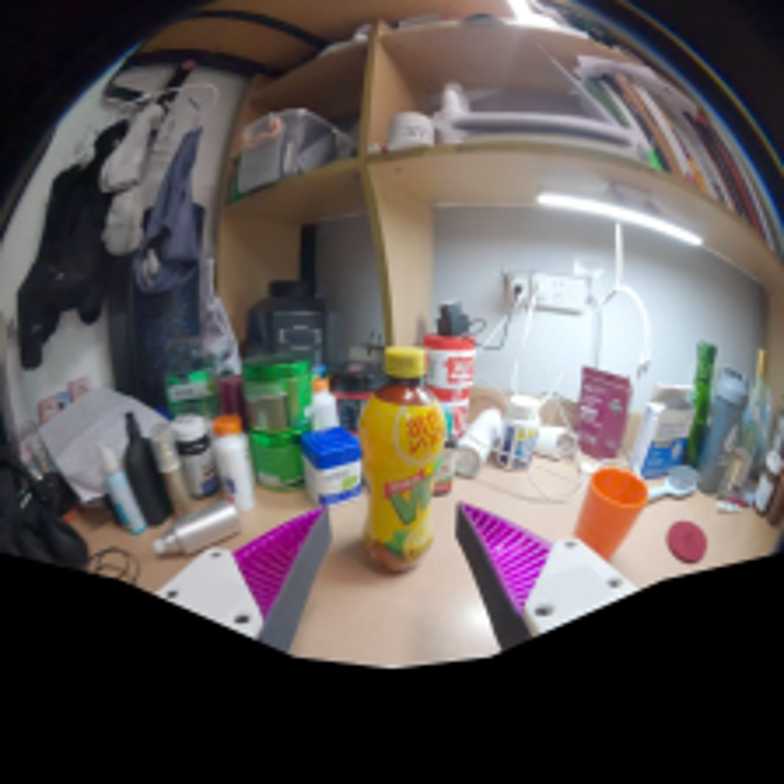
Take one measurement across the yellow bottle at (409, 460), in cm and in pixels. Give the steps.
True span ≈ 5.6 cm
Edge pixels: (365, 460), (439, 460)
Apparent span = 439 - 365 = 74 px
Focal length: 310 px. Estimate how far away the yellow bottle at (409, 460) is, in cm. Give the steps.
Distance = focal length · true span / apparent span = 310 · 5.6 / 74 = 23.5 cm
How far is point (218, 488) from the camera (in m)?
0.361
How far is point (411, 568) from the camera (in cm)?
26.4
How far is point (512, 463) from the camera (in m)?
0.446
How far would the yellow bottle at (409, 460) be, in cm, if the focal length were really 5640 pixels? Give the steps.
Distance = focal length · true span / apparent span = 5640 · 5.6 / 74 = 426.8 cm
